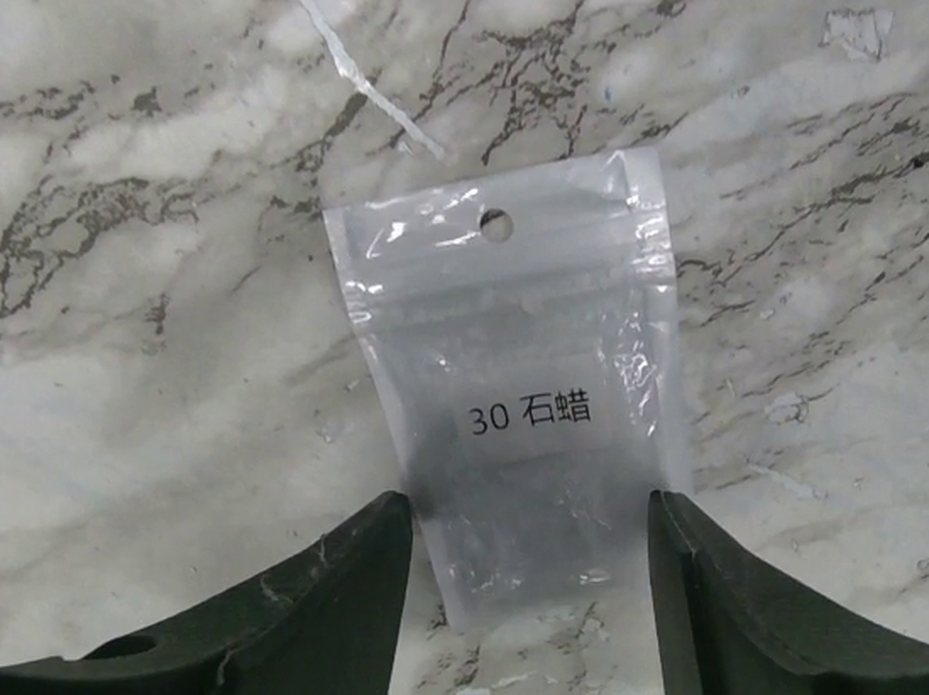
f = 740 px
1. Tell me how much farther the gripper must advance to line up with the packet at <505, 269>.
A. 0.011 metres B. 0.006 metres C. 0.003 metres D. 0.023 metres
D
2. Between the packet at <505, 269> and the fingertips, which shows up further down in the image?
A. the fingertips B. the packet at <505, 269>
A
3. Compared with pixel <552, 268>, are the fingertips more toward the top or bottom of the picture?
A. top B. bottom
B
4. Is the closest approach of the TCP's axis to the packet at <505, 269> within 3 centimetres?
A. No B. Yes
A
